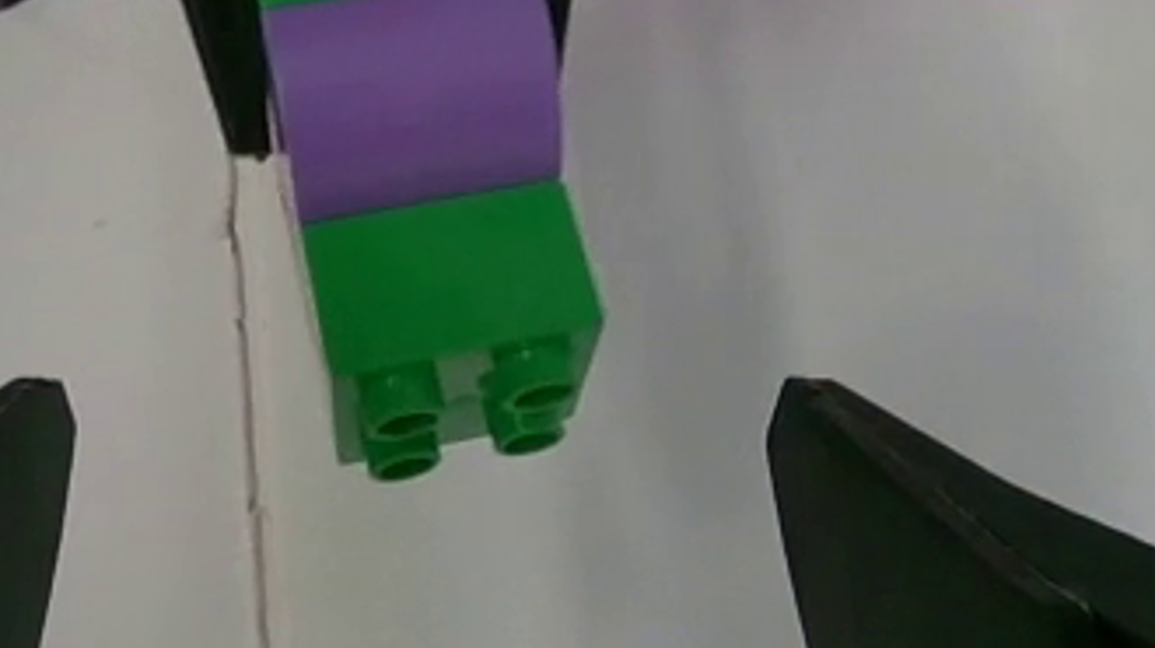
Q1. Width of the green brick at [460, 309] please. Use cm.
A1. 3.1 cm

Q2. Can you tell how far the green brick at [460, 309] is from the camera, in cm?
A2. 15.4 cm

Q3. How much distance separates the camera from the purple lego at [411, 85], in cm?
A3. 15.5 cm

